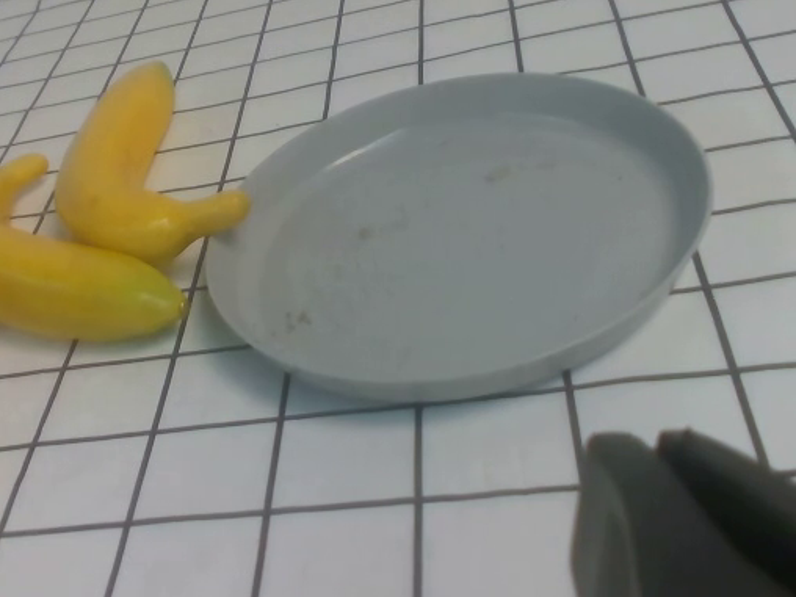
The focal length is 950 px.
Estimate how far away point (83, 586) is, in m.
0.305
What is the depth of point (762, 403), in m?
0.283
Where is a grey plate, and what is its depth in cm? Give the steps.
Location: (467, 234)
Edge pixels: (207, 284), (710, 193)
Size in the image = √((710 − 207)² + (284 − 193)²) = 511 px
Actual size ≈ 18.6 cm
Depth = focal length × actual size ÷ size in the image = 950 × 18.6 ÷ 511 = 34.6 cm
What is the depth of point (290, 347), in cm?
35.9
